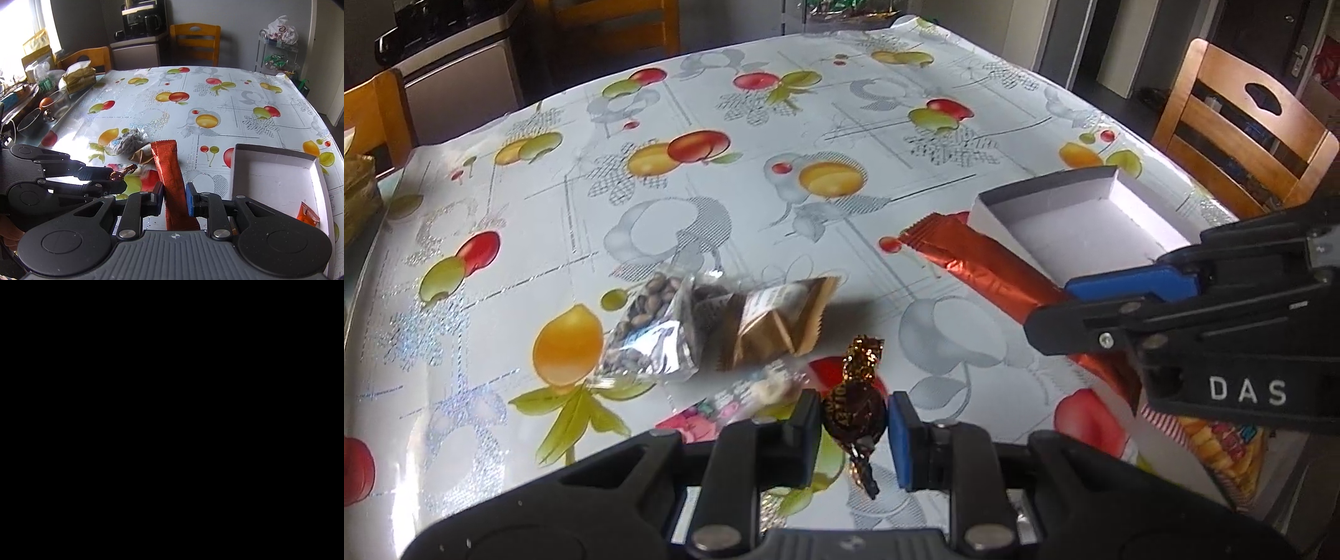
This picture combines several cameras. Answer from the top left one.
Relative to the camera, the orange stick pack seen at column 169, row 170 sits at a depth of 0.155 m.
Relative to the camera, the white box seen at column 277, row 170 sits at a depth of 0.265 m.
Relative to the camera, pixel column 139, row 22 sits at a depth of 1.029 m.
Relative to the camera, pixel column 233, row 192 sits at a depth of 0.248 m.
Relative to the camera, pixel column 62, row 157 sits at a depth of 0.167 m.
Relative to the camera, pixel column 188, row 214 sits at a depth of 0.130 m.
